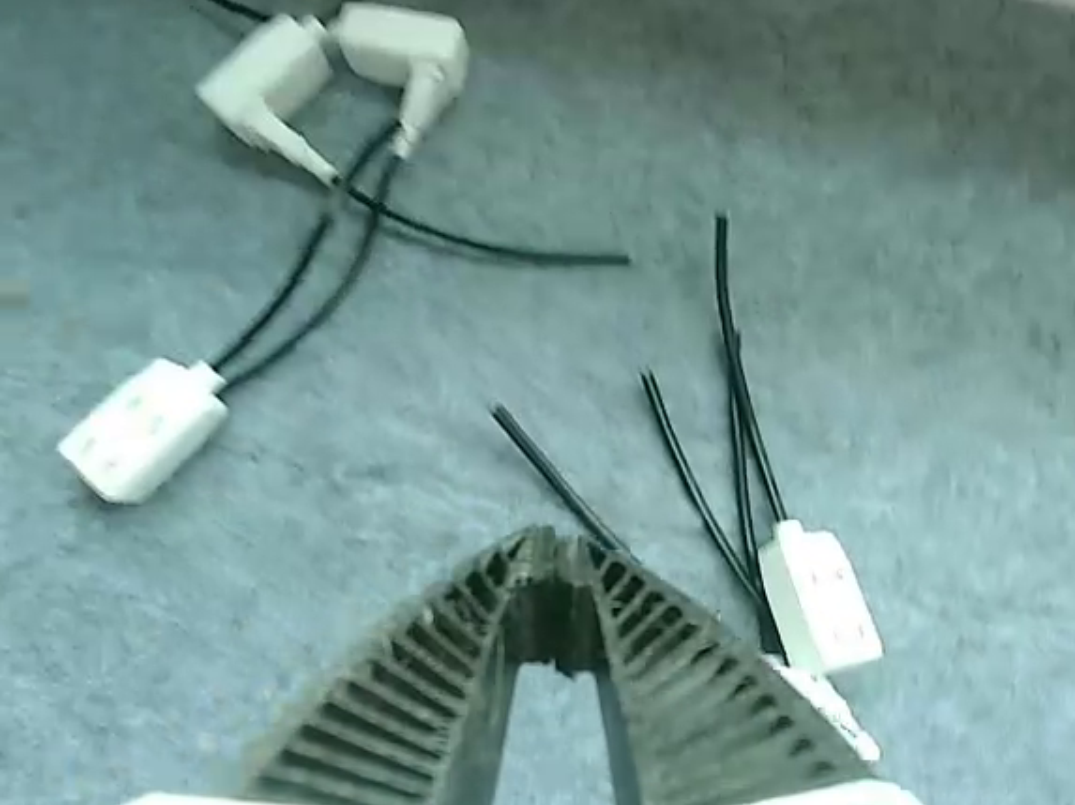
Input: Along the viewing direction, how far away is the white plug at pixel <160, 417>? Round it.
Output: approx. 0.31m
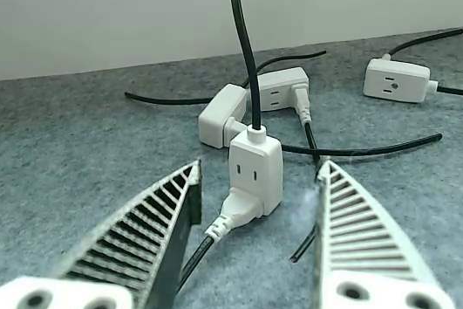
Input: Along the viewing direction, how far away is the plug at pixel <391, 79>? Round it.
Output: approx. 0.34m
